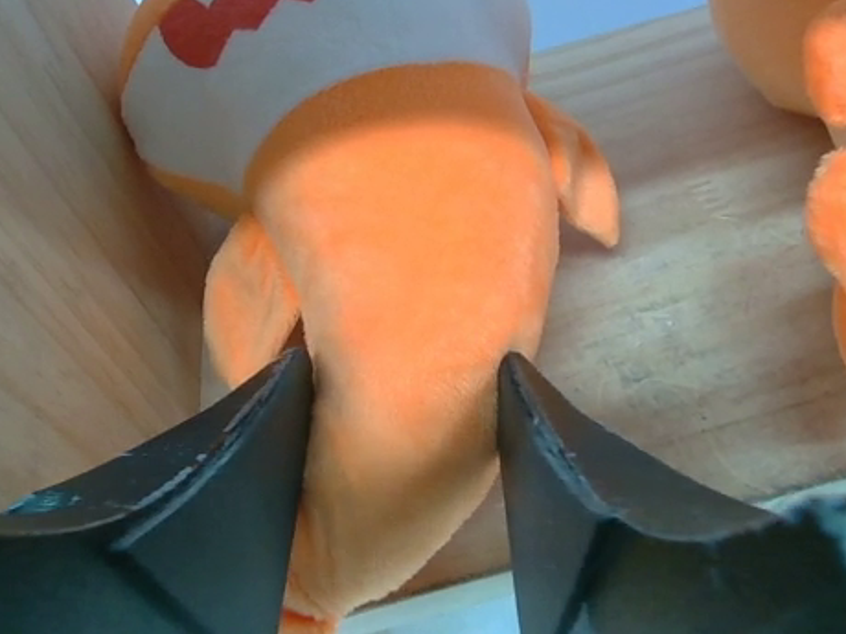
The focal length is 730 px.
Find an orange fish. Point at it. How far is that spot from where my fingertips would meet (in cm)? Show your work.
Where the fingertips would meet: at (405, 365), depth ≈ 14.9 cm
Orange fish: at (326, 54), depth ≈ 16.5 cm
Forward = object depth − fingertip depth = 16.5 − 14.9 = 1.6 cm
Right of the fingertips ≈ -1.9 cm
Down from the fingertips ≈ -6.9 cm
Total distance = √(forward² + right² + down²) = √(1.6² + (-1.9)² + (-6.9)²) = 7.3 cm
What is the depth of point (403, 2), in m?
0.170
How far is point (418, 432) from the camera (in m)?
0.136
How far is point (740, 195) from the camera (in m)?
0.216
